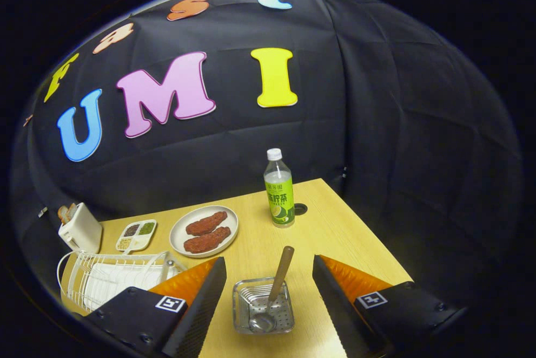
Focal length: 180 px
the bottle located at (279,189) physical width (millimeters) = 55
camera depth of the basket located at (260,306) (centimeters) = 22.1
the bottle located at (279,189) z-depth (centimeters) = 36.3
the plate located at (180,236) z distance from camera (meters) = 0.427
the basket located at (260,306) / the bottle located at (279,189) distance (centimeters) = 25.5
